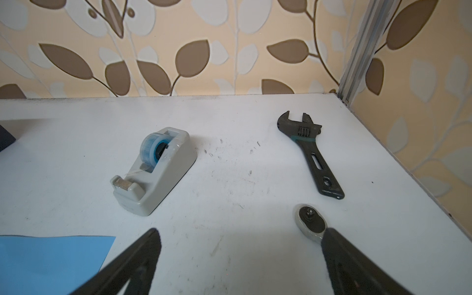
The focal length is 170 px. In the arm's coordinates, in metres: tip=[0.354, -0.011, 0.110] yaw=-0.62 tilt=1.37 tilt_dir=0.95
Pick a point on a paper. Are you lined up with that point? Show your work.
Paper: at (45, 265)
Spot straight below the gripper: (242, 288)
Gap right in the picture ≈ -0.207 m
Gap up in the picture ≈ 0.020 m
Picture right, in the arm's axes = (cos(yaw), sin(yaw)) = (cos(-0.62), sin(-0.62)) = (0.814, -0.581)
Picture up, in the arm's axes = (-sin(yaw), cos(yaw)) = (0.581, 0.814)
Move = gap right × picture right + gap up × picture up = -0.207 × (0.814, -0.581) + 0.020 × (0.581, 0.814) = (-0.157, 0.137) m
Target = tip + move = (0.354, -0.011) + (-0.157, 0.137) = (0.197, 0.126) m
Distance to move = √((-0.157)² + 0.137²) = 0.208 m
Lined up (within 0.02 m)? 0.208 ≥ 0.02, so no
